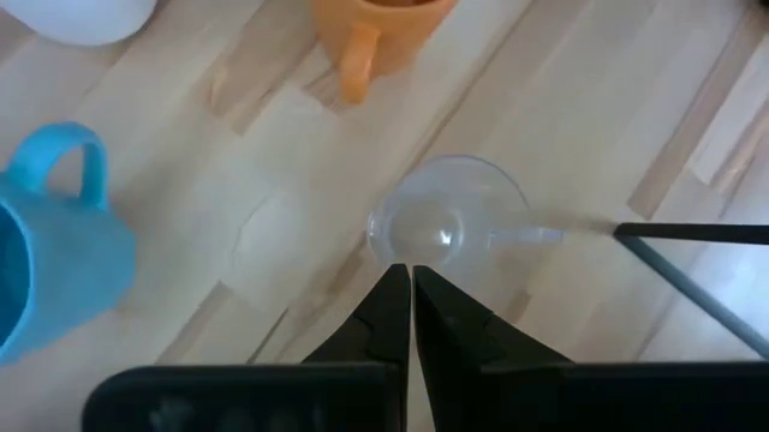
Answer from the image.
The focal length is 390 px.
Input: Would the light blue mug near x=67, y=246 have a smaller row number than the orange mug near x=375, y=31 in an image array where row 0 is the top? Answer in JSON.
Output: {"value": "no"}
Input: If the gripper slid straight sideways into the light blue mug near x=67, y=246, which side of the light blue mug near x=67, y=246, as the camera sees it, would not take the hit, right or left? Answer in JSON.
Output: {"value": "left"}
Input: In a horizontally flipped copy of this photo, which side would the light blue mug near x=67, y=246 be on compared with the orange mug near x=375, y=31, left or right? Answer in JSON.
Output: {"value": "right"}
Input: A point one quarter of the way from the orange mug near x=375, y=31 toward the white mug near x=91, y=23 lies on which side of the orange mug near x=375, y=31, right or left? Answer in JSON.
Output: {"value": "left"}
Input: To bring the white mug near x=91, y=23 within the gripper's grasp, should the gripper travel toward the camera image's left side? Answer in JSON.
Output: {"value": "yes"}
